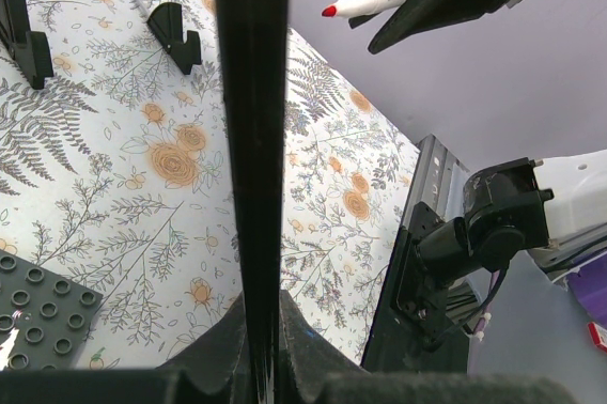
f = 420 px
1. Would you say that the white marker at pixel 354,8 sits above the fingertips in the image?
yes
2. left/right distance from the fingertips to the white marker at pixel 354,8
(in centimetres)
right 3.4 centimetres
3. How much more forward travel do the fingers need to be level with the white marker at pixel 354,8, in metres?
about 0.097 metres
